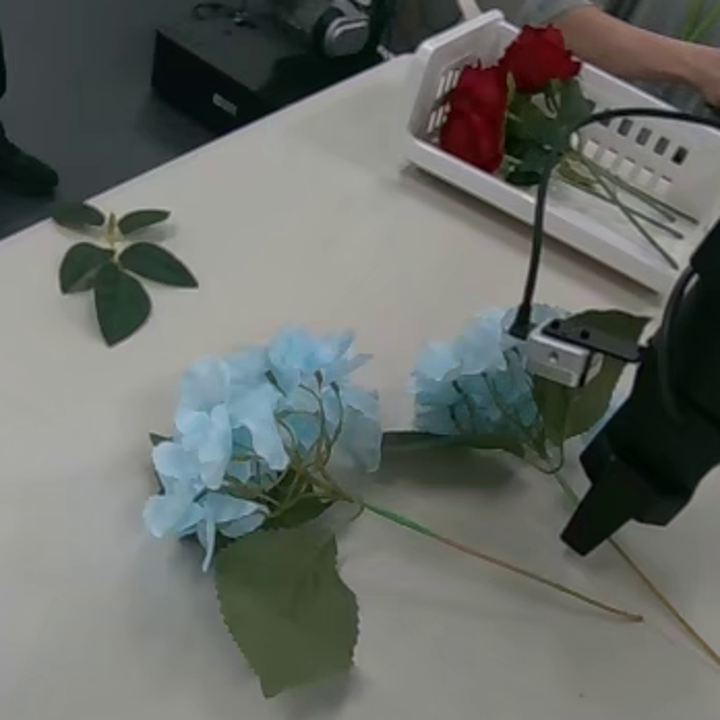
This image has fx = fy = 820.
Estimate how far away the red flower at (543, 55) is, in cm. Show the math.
Physical size ≈ 6.2 cm
Endpoints: (514, 75), (564, 42)
Apparent size = sqrt((564 - 514)^2 + (75 - 42)^2) = 60 px
Depth = focal length * physical size / apparent size = 820 * 6.2 / 60 = 84.7 cm
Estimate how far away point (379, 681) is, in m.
0.42
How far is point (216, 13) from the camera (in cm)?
254.1
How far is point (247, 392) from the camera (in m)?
0.42
